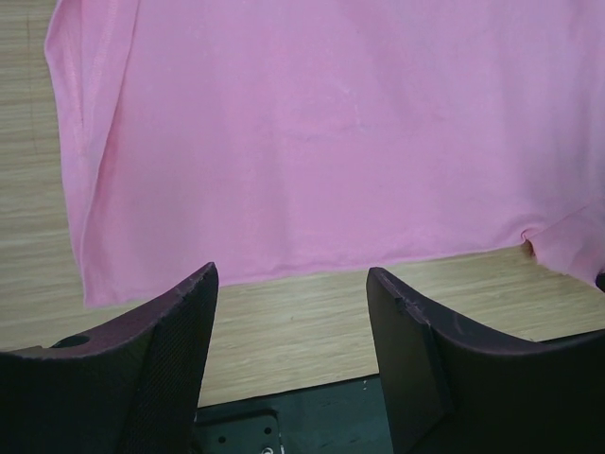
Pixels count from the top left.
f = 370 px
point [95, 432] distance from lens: 2.5 inches.
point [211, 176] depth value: 12.1 inches.
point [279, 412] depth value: 13.1 inches.
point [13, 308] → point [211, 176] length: 7.4 inches.
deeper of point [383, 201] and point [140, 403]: Point [383, 201].
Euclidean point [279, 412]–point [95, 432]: 11.9 inches.
